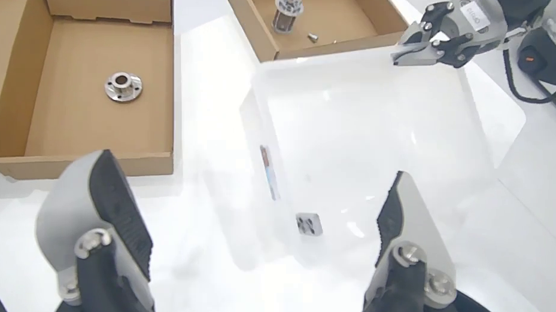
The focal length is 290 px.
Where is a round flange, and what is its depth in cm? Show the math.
Pixel: (121, 87)
Opposite edges: (105, 86), (142, 86)
Apparent size = 142 - 105 = 37 px
Actual size ≈ 5.8 cm
Distance = focal length * actual size / apparent size = 290 * 5.8 / 37 = 45.5 cm
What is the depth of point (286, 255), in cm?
41.7
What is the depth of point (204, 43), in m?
0.54
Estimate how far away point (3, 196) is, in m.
0.37
